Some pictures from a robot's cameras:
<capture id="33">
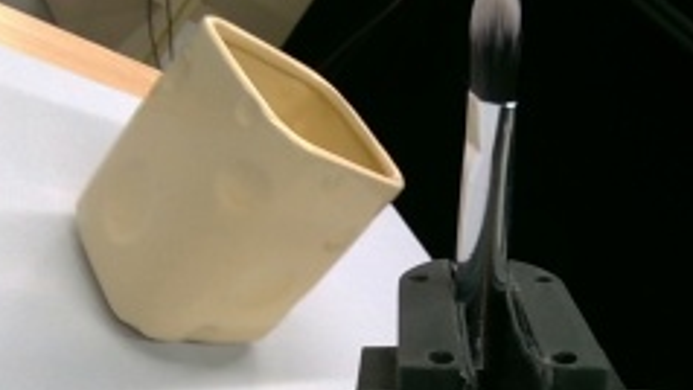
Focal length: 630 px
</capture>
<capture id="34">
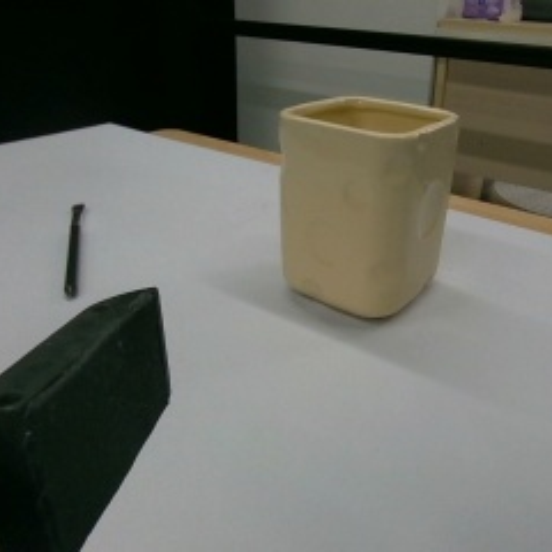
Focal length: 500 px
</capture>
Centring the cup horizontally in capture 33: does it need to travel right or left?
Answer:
Right
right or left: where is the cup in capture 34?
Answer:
Right
